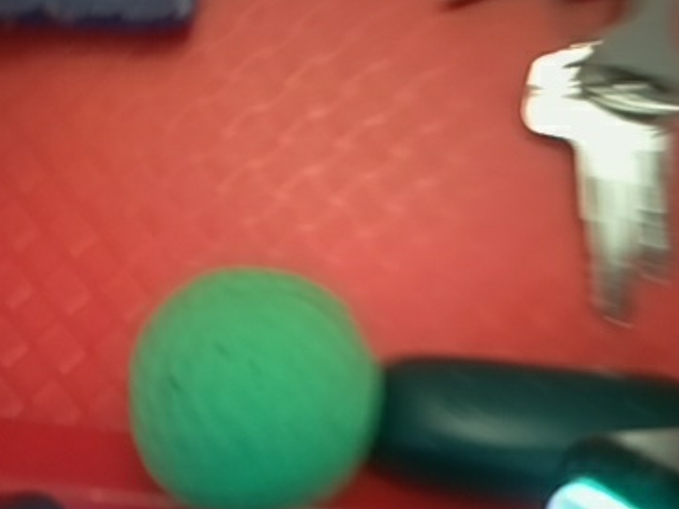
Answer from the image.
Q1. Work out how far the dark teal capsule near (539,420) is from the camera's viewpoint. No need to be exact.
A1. 103 mm

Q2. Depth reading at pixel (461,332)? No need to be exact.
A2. 124 mm

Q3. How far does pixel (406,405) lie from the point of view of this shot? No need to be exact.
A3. 104 mm

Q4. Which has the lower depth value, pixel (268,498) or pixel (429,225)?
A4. pixel (268,498)

